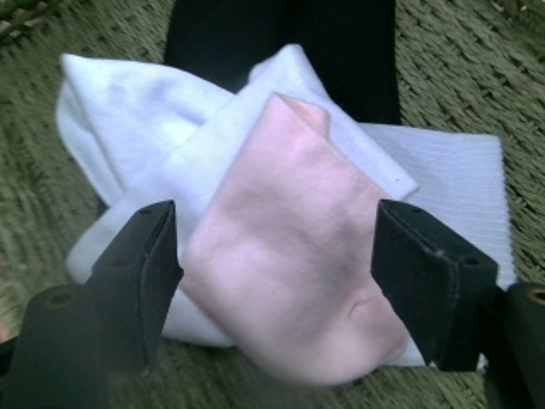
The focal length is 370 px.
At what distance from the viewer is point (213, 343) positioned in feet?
0.510

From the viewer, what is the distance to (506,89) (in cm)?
18.5

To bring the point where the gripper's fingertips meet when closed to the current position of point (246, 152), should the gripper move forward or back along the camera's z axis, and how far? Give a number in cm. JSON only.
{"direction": "forward", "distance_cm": 1.9}

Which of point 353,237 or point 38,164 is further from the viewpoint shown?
point 38,164

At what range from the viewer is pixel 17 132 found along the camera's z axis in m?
0.199

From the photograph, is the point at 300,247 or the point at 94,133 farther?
the point at 94,133

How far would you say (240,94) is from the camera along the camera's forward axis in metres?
0.162

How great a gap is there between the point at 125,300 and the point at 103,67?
13.5 cm

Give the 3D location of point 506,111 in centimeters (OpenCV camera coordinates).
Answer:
(11.0, -4.4, 18.2)

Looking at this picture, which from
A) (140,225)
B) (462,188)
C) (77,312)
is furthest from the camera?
(462,188)

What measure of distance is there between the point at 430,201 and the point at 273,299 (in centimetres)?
7.7

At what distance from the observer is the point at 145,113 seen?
169 mm

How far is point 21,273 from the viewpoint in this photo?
0.128 meters

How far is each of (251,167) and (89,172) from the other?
0.289 feet

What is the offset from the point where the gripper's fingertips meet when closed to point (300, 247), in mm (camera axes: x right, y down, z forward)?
(10, 9, 21)

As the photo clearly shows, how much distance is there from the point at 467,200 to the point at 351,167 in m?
0.059

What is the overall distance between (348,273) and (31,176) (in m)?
0.167

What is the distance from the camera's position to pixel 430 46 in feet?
0.629

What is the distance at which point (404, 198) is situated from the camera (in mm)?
138

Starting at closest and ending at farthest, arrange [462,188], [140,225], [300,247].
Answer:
1. [140,225]
2. [300,247]
3. [462,188]

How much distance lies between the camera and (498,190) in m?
0.158

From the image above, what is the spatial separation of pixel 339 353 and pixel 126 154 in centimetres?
12.2

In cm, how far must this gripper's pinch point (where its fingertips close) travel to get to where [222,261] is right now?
3.4

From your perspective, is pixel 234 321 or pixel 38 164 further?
pixel 38 164

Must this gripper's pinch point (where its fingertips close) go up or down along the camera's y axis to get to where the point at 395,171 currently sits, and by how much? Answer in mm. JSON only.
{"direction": "up", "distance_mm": 19}

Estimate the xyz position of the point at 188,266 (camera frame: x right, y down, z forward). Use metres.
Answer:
(-0.032, 0.024, 0.140)

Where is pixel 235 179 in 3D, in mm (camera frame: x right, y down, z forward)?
(-13, -9, 133)
